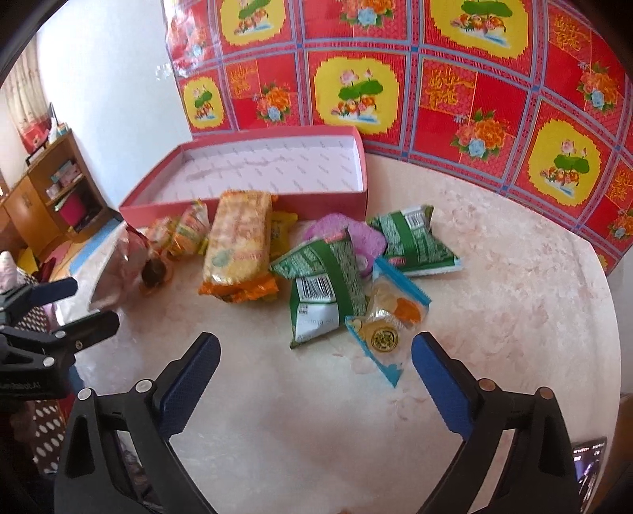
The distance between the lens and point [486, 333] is 5 inches.
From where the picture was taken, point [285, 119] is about 13 inches away.
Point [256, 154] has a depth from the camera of 12 inches.
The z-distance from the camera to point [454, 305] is 6 inches.
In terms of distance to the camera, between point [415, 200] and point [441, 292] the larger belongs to point [415, 200].
